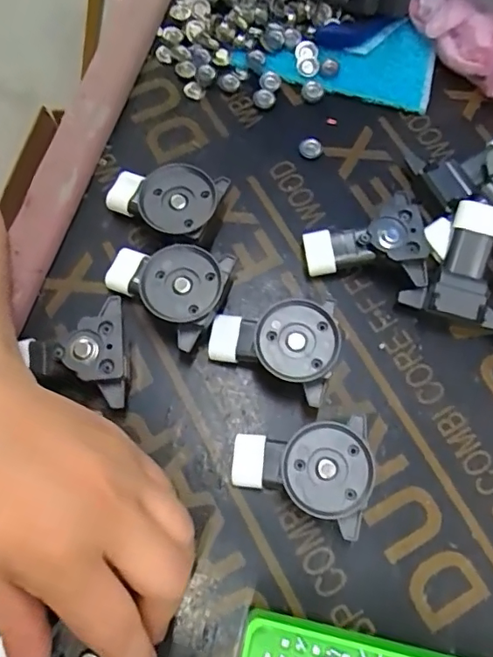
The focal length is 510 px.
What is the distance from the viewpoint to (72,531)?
0.565ft

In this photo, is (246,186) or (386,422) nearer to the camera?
(386,422)

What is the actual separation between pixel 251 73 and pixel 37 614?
325 mm

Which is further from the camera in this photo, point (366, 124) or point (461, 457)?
point (366, 124)

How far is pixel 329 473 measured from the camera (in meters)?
0.240

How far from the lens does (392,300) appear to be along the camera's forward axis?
0.958 feet

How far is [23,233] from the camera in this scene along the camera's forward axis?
0.958 ft

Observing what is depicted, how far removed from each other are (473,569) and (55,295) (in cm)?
26.5

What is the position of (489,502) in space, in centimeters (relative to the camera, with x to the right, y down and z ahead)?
(12.6, 9.0, 26.2)

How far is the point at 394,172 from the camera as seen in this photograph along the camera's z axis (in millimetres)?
324

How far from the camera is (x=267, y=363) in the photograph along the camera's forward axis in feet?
0.838

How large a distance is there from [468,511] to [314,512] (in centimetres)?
8.8

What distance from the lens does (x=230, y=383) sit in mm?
276

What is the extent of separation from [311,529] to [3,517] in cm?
14.7

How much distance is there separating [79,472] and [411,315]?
198 mm

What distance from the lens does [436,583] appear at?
0.816 feet

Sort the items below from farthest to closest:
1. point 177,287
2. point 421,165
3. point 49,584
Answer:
1. point 421,165
2. point 177,287
3. point 49,584

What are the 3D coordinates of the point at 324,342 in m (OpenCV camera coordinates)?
(0.040, 0.007, 0.258)

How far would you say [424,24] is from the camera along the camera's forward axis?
34.5 centimetres

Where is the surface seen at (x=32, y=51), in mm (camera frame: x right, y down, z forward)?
(-653, -846, 1555)

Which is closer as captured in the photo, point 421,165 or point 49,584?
point 49,584

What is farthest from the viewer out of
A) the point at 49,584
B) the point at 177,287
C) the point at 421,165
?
the point at 421,165
